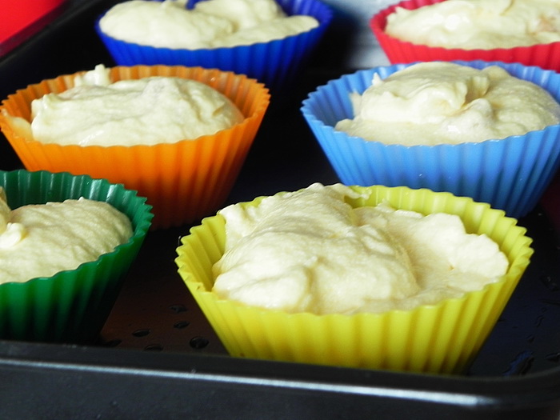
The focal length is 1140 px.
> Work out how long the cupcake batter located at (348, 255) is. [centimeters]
Approximately 5.7 centimeters
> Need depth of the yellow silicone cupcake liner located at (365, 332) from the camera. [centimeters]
Approximately 20.9 centimeters
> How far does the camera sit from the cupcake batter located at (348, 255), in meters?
Approximately 0.226 meters
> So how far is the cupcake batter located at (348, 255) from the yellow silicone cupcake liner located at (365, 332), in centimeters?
Approximately 2.2 centimeters
